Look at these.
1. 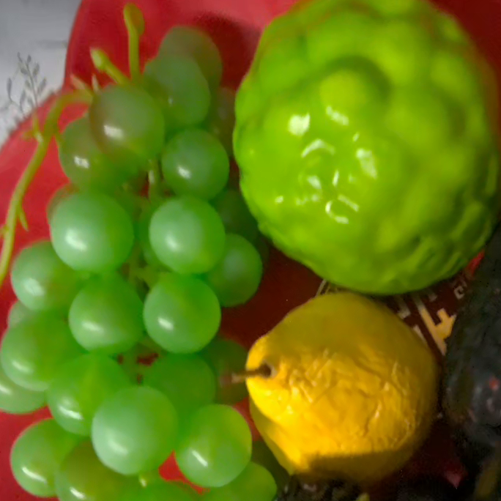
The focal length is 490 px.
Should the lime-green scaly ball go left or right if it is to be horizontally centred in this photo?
left
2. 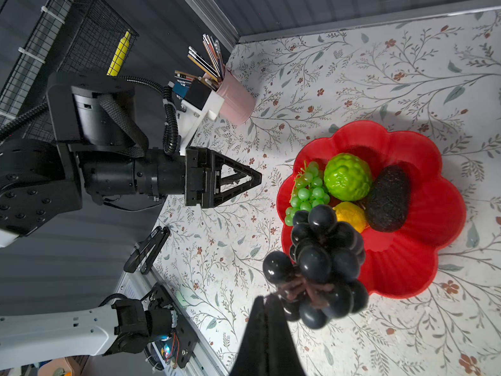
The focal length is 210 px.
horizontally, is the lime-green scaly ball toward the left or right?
right
